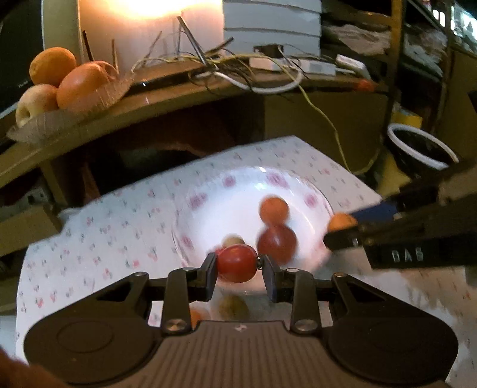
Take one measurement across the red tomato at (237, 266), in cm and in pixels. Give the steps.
Real size ≈ 2.6 cm
Edges: (237, 244), (237, 283)
Size in pixels = 283 - 244 = 39 px
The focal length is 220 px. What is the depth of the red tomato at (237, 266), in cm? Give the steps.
Depth = focal length · real size / size in pixels = 220 · 2.6 / 39 = 14.7 cm
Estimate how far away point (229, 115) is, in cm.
47.5
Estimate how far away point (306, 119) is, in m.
0.43
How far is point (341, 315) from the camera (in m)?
0.07
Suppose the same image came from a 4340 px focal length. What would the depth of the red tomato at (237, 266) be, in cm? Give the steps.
Depth = focal length · real size / size in pixels = 4340 · 2.6 / 39 = 289.3 cm
